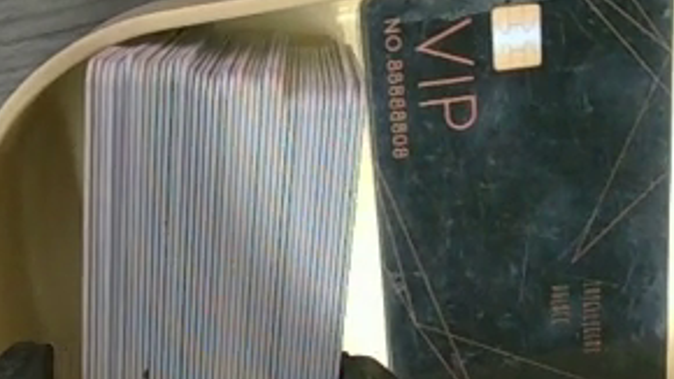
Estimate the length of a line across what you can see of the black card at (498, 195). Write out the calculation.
True size ≈ 5.4 cm
Endpoints: (379, 206), (671, 181)
Apparent size = √((671 - 379)² + (206 - 181)²) = 293 px
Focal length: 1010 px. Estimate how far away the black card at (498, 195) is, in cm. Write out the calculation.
Distance from the camera = focal length · true size / apparent size = 1010 · 5.4 / 293 = 18.6 cm
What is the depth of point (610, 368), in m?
0.194
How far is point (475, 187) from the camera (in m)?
0.183
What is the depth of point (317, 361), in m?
0.136
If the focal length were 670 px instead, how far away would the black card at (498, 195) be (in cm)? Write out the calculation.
Distance from the camera = focal length · true size / apparent size = 670 · 5.4 / 293 = 12.3 cm
